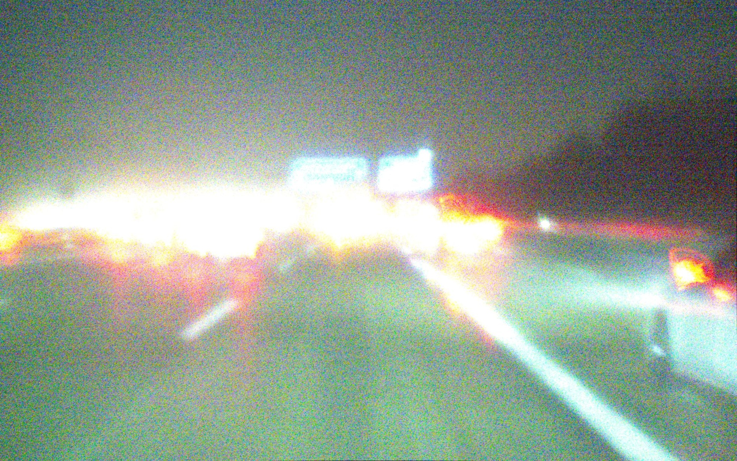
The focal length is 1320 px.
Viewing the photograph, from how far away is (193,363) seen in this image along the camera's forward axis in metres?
12.7

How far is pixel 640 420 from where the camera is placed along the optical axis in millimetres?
9294

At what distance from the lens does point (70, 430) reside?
8932mm

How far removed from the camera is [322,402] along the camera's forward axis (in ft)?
33.7

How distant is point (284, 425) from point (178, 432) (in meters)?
0.75

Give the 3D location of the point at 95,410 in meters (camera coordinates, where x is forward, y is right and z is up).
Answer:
(9.89, -2.03, -1.38)

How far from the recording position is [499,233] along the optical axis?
40877 mm

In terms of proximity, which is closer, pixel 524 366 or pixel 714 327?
pixel 714 327

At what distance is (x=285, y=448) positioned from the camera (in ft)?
27.4

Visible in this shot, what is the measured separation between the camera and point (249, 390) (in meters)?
11.1

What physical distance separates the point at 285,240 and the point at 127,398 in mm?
22458

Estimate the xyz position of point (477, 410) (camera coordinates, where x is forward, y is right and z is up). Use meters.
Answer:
(10.01, 0.85, -1.39)

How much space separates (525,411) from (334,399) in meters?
1.53

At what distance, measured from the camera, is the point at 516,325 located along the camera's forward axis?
54.2 feet

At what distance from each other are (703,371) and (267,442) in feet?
11.4

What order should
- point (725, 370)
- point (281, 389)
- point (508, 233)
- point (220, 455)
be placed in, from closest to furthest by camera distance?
point (220, 455) → point (725, 370) → point (281, 389) → point (508, 233)

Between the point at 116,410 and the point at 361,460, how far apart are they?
267cm

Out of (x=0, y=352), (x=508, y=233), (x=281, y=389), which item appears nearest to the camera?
(x=281, y=389)

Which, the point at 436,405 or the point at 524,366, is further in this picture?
the point at 524,366

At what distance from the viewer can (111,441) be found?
8.56 meters

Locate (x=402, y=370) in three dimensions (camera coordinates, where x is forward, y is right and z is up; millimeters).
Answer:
(12207, 342, -1328)

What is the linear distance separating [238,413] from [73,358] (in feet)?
13.5
